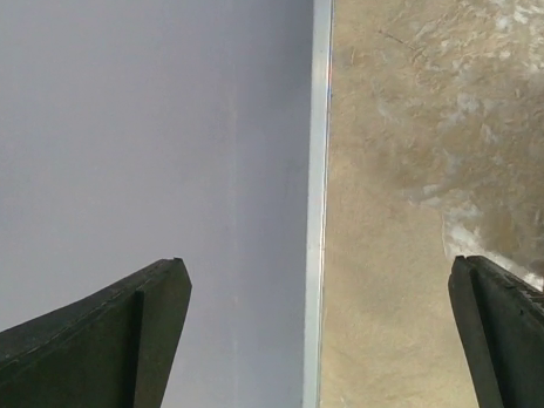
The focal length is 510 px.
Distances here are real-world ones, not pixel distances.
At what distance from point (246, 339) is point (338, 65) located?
0.474 feet

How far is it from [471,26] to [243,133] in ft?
0.36

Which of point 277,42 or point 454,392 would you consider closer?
point 454,392

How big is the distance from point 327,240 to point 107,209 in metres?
0.08

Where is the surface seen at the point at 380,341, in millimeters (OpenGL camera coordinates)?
(42, -53, -191)

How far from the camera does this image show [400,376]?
18.9cm

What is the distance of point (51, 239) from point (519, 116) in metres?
0.15

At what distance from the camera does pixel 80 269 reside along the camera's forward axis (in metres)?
0.19

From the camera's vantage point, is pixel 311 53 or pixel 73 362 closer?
pixel 73 362

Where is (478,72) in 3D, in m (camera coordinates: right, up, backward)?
(0.061, 0.039, -0.139)

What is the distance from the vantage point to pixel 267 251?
0.23 metres

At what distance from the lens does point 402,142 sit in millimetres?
163

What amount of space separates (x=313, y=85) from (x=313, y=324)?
10.3cm

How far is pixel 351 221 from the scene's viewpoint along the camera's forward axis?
0.614 ft

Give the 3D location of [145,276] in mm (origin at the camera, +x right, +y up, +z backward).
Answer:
(-30, -17, -130)

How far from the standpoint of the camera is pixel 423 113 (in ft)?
0.51

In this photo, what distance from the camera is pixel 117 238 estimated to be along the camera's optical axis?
0.20 m

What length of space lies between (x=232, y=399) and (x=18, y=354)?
0.19m

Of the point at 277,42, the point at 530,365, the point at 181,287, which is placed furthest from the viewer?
the point at 277,42

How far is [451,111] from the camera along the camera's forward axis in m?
0.15

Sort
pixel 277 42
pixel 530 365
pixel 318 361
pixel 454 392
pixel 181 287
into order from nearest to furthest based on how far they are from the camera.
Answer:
pixel 530 365 → pixel 181 287 → pixel 454 392 → pixel 277 42 → pixel 318 361

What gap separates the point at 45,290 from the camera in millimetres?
182
